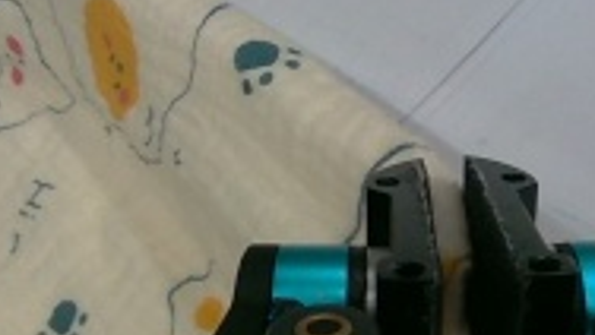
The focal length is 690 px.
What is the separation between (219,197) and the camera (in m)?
0.18

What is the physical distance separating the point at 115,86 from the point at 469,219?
0.479 feet

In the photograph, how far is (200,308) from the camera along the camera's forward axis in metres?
0.18

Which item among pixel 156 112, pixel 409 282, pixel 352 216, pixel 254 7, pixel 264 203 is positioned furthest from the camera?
pixel 254 7

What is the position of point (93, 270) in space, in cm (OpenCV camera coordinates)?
(-6.0, 3.1, 21.1)

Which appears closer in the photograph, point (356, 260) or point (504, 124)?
point (356, 260)

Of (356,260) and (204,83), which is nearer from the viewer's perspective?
(356,260)

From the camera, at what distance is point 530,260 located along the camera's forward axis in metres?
0.08

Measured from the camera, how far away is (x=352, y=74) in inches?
8.12

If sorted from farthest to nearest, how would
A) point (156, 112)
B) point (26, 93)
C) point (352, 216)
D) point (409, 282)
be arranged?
1. point (26, 93)
2. point (156, 112)
3. point (352, 216)
4. point (409, 282)

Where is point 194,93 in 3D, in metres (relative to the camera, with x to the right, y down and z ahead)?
(-0.027, -0.020, 0.191)

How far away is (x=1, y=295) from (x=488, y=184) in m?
0.17

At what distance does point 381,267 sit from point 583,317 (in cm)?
2.4

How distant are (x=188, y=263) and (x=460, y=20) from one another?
10.4cm

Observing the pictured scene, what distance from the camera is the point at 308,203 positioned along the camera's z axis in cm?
16.1

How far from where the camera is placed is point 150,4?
0.667 feet

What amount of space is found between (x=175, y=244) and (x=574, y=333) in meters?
0.14

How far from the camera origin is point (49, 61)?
25.4cm

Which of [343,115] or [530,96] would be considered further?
[530,96]

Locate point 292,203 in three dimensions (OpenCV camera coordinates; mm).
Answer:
(-1, 9, 165)

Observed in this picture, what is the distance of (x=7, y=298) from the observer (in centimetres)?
21.9

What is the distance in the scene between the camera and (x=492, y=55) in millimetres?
188

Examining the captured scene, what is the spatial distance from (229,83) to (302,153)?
1.30 inches
